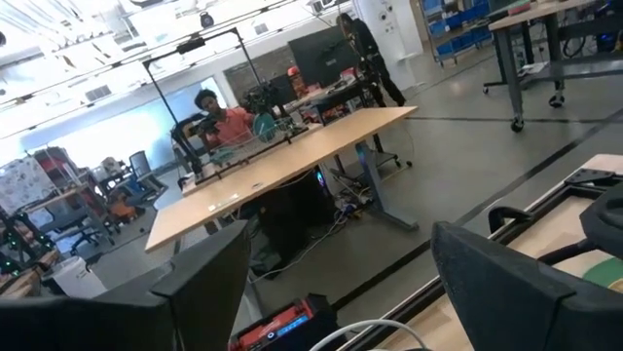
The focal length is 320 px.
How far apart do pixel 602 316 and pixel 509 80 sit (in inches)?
132.47

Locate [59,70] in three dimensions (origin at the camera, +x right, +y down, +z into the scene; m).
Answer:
(-3.231, -1.368, 3.957)

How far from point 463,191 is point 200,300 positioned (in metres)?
2.61

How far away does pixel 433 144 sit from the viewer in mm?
3395

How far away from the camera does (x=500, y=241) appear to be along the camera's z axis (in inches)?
23.49

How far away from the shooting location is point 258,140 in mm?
2674

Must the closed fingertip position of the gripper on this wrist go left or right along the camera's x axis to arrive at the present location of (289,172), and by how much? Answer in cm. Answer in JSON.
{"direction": "left", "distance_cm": 15.3}

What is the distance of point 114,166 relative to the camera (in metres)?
4.38

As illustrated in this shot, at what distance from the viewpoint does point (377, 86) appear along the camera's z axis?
2.89 metres

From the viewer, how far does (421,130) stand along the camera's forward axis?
392.4 cm

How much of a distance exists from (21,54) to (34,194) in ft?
5.66

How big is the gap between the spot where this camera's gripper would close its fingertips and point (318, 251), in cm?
242.9

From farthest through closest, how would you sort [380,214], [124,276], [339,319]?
[124,276], [380,214], [339,319]

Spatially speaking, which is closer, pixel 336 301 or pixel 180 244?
pixel 336 301

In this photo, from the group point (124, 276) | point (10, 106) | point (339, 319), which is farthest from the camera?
point (10, 106)

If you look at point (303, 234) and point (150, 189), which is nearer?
point (303, 234)

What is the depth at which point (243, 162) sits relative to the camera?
97.03 inches

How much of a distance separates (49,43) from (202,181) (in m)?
3.23

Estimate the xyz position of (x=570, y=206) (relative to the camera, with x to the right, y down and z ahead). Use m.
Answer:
(0.513, 0.055, 0.623)

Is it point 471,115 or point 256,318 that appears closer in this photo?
point 256,318

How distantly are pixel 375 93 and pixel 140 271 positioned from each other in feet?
9.89

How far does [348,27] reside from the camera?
114.39 inches

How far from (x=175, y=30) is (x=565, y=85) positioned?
472.9cm

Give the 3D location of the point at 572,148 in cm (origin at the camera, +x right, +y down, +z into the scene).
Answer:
(192.7, -22.3, 232.4)

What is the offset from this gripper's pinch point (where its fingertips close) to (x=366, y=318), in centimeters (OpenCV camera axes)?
(27.2, 73.6, 159.1)

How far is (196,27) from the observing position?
419.3 cm

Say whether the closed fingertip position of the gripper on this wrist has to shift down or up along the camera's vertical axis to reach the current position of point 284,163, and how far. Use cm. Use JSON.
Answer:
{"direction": "up", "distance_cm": 11.8}
